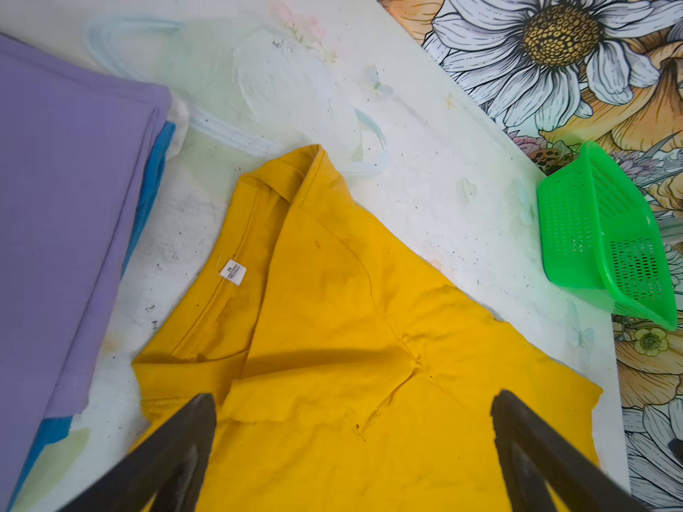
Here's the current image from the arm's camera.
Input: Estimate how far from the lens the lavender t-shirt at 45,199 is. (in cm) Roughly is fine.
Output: 15 cm.
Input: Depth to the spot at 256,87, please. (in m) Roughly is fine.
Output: 0.27 m.
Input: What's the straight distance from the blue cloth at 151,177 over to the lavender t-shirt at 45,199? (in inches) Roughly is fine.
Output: 2 in.
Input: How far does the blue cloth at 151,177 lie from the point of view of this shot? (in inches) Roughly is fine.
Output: 7 in.
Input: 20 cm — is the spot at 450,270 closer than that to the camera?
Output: No.
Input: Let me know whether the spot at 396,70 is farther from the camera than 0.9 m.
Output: No.
